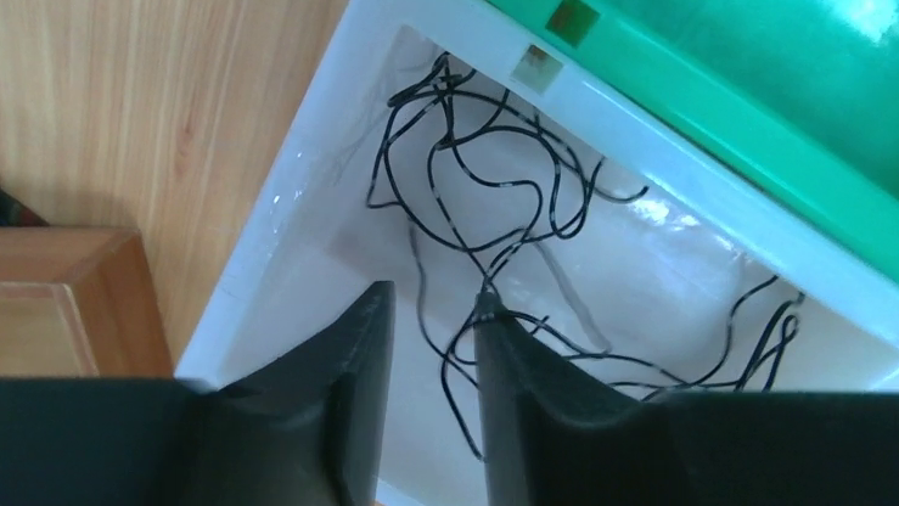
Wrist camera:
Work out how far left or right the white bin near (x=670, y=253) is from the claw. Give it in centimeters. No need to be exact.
8 right
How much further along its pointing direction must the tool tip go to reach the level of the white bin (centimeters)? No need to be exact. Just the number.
3
